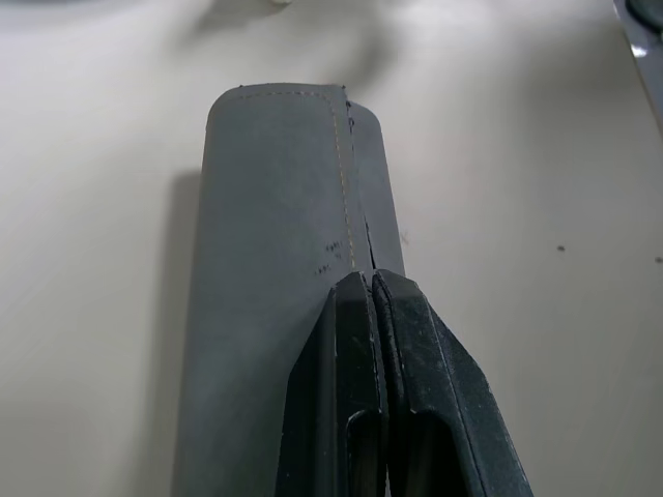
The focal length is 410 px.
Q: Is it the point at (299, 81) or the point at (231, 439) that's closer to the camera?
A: The point at (231, 439).
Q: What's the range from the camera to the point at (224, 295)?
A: 0.101 metres.
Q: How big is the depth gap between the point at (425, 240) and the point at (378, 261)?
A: 0.041 metres.
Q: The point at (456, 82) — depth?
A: 0.198 metres.
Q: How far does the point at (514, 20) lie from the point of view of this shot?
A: 0.225 metres.
